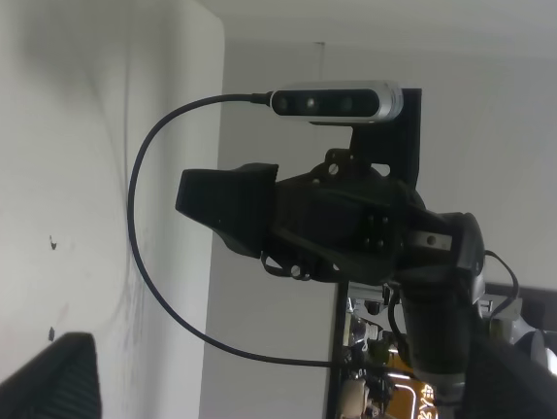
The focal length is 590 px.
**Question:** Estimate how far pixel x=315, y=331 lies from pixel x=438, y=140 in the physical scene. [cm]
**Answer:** 31.5 cm

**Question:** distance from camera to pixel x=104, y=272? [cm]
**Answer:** 46.8 cm

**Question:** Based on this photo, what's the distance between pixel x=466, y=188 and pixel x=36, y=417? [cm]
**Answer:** 79.2 cm

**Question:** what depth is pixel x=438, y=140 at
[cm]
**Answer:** 82.0 cm

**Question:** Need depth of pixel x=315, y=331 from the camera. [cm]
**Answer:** 83.3 cm

